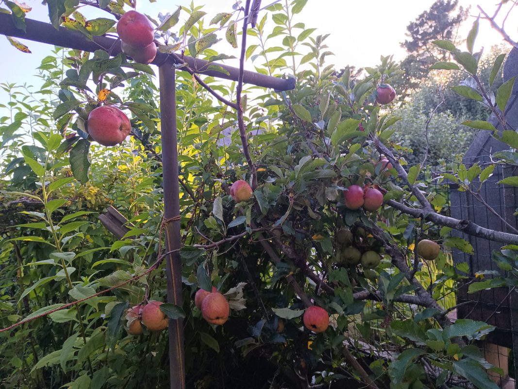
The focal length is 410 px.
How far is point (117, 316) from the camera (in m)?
0.82
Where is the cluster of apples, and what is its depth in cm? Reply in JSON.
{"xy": [137, 37], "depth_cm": 73.0}
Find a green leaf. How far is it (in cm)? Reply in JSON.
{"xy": [80, 161], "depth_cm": 78.1}
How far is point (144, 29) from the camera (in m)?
0.73
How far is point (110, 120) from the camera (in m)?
0.74
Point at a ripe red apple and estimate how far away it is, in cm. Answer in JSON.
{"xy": [108, 125], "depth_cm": 73.9}
